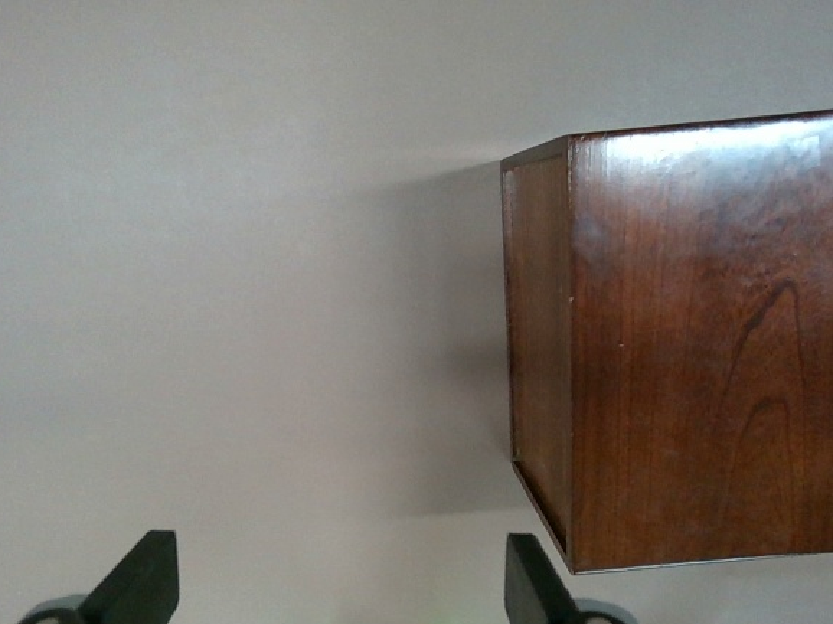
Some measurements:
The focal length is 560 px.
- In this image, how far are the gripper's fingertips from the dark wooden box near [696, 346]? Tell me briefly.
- The dark wooden box near [696, 346] sits 36.3 cm from the gripper's fingertips.
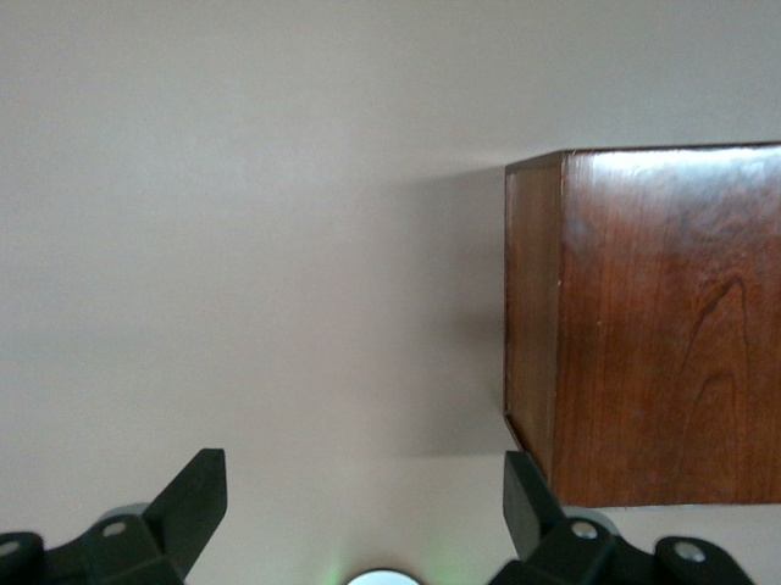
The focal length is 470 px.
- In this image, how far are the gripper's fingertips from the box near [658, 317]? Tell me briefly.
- The box near [658, 317] sits 36.6 cm from the gripper's fingertips.
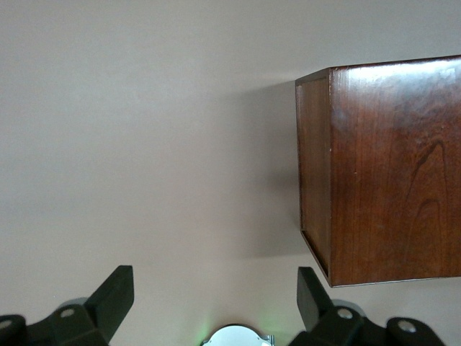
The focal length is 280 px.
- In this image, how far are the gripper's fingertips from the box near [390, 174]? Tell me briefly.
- The box near [390, 174] sits 36.0 cm from the gripper's fingertips.
